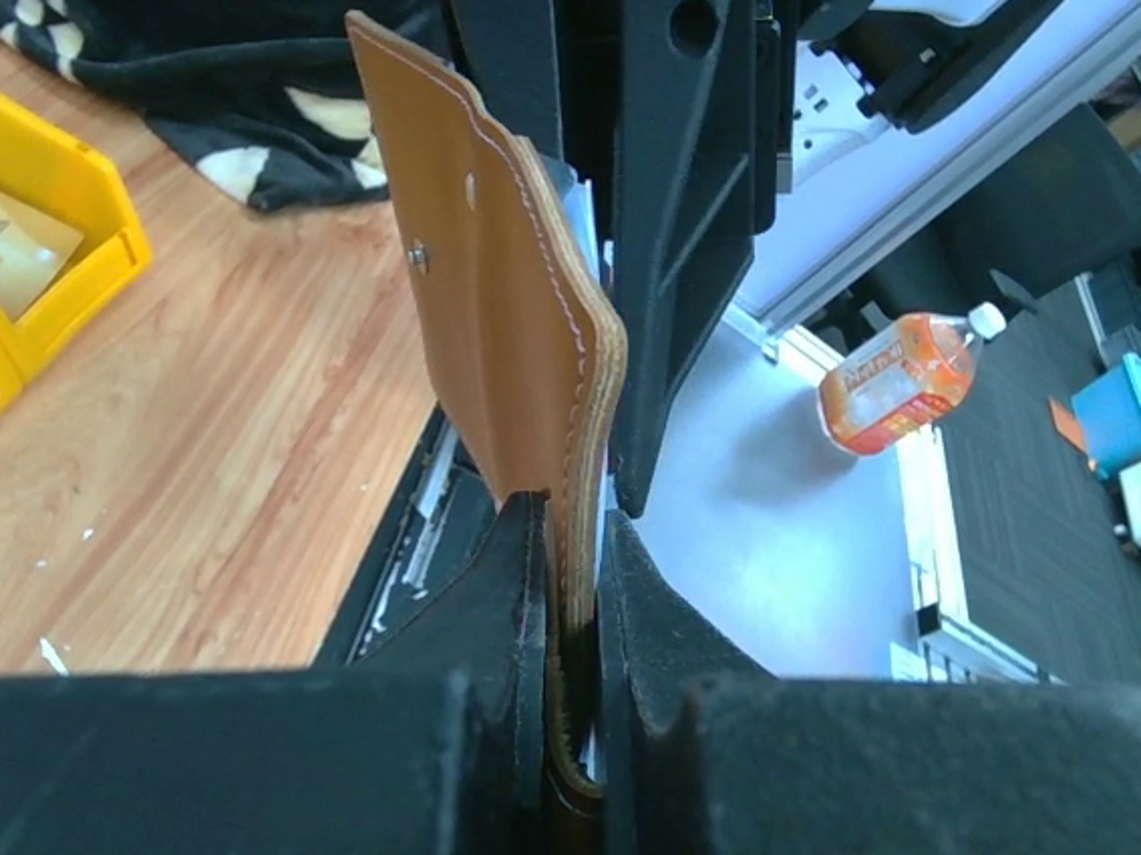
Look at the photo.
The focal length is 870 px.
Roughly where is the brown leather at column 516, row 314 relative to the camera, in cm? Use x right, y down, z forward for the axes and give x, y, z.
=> (-1.0, -1.4, 13.3)
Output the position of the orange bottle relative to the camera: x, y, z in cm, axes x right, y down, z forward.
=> (31.2, -1.8, 86.5)
